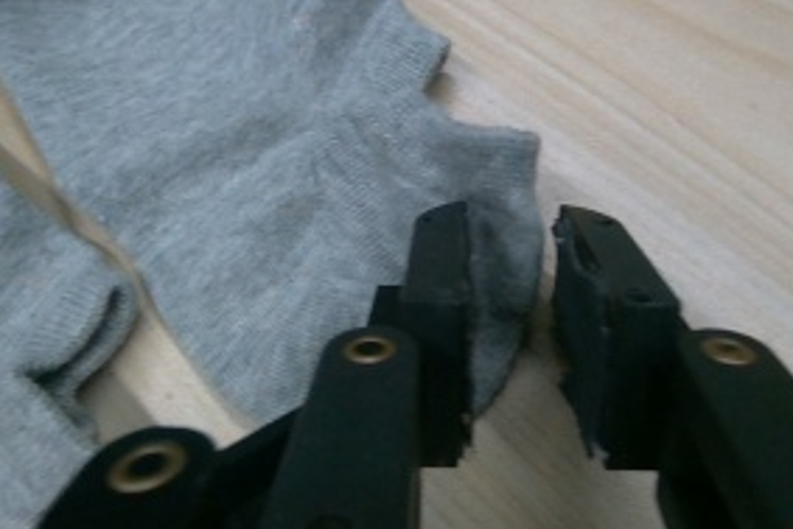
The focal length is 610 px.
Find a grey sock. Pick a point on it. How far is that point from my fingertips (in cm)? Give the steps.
Where the fingertips would meet: at (506, 253), depth ≈ 11.2 cm
Grey sock: at (217, 60), depth ≈ 13.2 cm
Forward = object depth - fingertip depth = 13.2 - 11.2 = 2.0 cm
Right of the fingertips ≈ -6.1 cm
Down from the fingertips ≈ -4.1 cm
Distance = √(forward² + right² + down²) = √(2.0² + (-6.1)² + (-4.1)²) = 7.6 cm
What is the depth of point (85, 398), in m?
0.112
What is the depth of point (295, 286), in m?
0.097
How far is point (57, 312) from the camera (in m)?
0.113
